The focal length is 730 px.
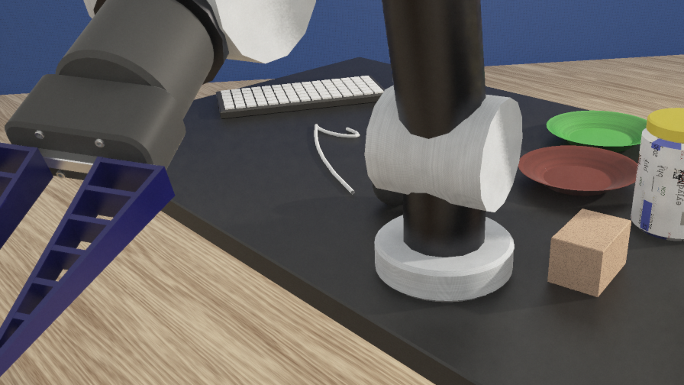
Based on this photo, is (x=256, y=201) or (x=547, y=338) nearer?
(x=547, y=338)

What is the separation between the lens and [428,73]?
620 mm

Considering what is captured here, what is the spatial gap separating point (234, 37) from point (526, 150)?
69.8cm

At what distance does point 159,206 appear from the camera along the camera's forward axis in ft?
1.193

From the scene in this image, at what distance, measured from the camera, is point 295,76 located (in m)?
1.477

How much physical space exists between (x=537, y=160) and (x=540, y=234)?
19.0cm

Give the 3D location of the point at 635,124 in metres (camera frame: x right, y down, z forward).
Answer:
(0.440, -0.101, 1.090)

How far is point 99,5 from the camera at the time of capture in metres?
0.436

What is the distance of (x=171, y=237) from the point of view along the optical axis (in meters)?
2.414

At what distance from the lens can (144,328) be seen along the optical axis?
6.367 feet

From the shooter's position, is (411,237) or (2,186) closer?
(2,186)

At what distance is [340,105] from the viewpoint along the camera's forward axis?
1.282m

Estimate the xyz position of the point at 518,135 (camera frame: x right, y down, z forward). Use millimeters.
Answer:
(173, -56, 710)

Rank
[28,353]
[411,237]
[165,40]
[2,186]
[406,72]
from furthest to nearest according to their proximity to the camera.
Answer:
[28,353] → [411,237] → [406,72] → [165,40] → [2,186]

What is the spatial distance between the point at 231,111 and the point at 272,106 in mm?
71

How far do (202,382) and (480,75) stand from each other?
4.267 feet

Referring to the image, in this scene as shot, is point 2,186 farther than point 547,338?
No

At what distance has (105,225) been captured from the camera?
337 mm

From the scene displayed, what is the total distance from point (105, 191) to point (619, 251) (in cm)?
54.4

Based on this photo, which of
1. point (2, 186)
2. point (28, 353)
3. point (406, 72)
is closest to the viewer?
point (2, 186)

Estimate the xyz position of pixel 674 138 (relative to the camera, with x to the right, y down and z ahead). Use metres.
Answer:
(0.343, -0.056, 0.750)

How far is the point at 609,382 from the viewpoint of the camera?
1.928 ft

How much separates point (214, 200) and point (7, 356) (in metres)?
0.644
